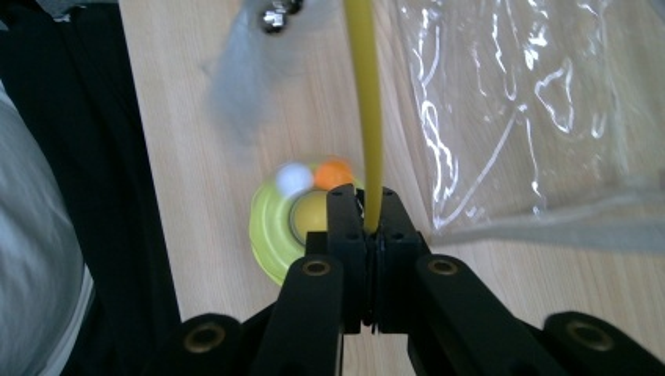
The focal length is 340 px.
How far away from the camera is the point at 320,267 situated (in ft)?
0.246

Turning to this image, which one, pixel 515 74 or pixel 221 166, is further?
pixel 515 74

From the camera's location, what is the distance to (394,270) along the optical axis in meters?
0.081

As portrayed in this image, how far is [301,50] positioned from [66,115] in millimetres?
257

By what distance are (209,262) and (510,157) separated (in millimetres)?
268

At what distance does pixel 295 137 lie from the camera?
10.93 inches

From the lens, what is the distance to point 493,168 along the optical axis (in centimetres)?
29.6

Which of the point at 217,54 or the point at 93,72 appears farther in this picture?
the point at 93,72

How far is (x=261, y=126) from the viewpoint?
27.5 cm

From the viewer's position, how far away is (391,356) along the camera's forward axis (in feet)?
0.902

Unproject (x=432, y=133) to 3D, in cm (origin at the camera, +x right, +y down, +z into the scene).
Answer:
(8.5, -4.6, 29.1)

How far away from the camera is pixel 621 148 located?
0.310 metres

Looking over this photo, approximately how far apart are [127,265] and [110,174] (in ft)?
0.307

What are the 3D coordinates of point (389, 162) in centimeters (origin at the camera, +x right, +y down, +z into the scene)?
(4.8, -2.1, 28.5)

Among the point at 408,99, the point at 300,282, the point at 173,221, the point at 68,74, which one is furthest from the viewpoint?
the point at 68,74

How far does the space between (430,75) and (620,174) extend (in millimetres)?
196

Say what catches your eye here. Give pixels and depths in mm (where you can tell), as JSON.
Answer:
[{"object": "blurred grey feather", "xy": [243, 71], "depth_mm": 276}, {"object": "white ball", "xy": [294, 177]}, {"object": "orange ball", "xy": [334, 173]}, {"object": "thin yellow rod", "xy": [363, 94]}]

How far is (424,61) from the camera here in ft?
0.964
